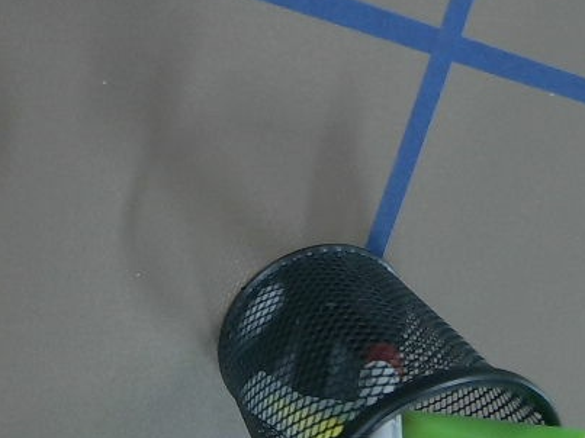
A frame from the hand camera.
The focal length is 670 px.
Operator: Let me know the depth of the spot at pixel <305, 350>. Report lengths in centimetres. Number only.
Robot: 22.9
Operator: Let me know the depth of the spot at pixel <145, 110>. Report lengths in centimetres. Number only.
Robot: 22.3
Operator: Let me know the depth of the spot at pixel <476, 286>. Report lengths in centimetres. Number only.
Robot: 30.4
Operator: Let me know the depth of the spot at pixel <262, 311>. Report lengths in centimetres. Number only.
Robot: 25.1
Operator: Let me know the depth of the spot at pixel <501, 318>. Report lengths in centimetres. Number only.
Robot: 31.6
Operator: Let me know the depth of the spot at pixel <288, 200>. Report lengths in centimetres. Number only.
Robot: 25.4
